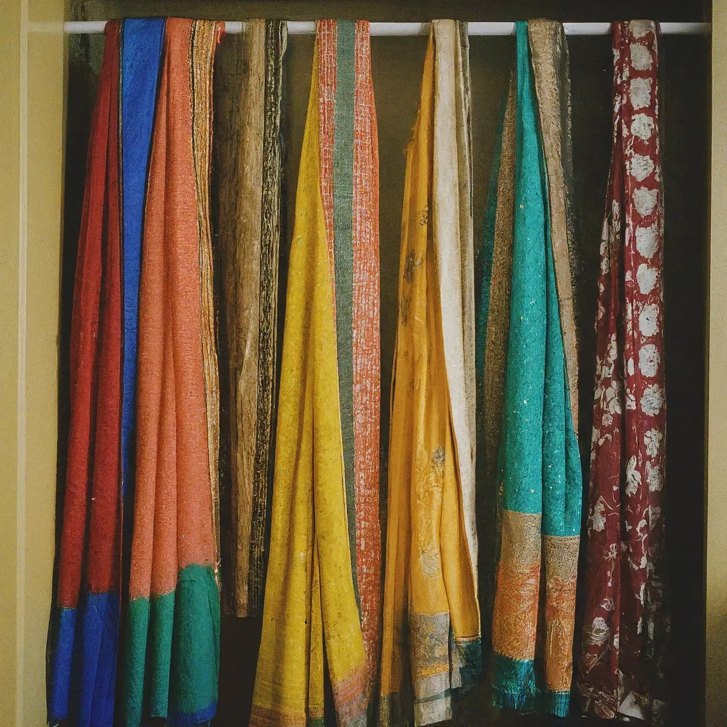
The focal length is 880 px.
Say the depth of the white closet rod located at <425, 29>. 119.5cm
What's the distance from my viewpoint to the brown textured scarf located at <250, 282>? 118.5cm
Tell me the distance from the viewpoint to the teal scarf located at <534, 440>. 113.7cm
